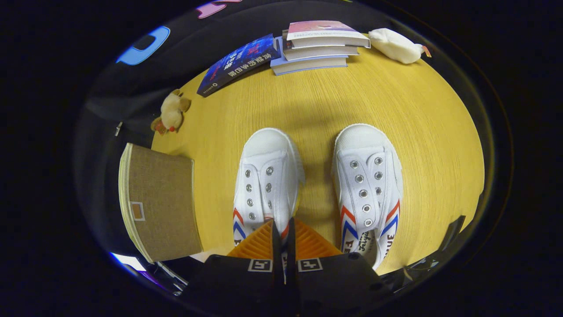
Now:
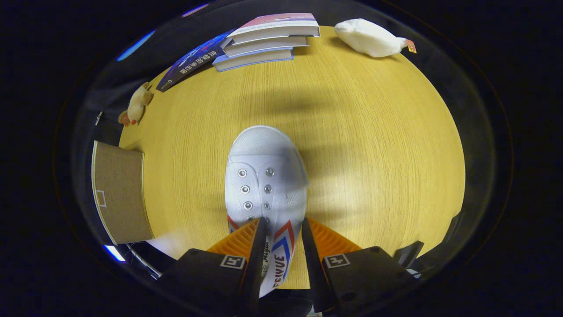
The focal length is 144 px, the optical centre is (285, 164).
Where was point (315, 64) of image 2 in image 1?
[368, 71]
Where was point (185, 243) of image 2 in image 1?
hidden
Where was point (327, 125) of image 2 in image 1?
[397, 124]
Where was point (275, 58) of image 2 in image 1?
[332, 65]
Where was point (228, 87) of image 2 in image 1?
[297, 90]
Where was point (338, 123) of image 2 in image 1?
[403, 123]
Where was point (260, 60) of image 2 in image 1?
[319, 66]
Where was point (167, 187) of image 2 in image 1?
[232, 194]
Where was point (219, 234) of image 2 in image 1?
hidden
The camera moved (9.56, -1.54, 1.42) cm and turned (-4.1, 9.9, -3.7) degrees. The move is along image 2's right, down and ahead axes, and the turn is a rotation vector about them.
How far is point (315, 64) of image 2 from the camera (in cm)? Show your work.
Same point in image 1: (368, 71)
Lens distortion: too large to triangulate
Depth ~ 19.5 cm
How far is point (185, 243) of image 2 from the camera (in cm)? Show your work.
Same point in image 1: hidden, so can't triangulate
Depth ~ 19.2 cm
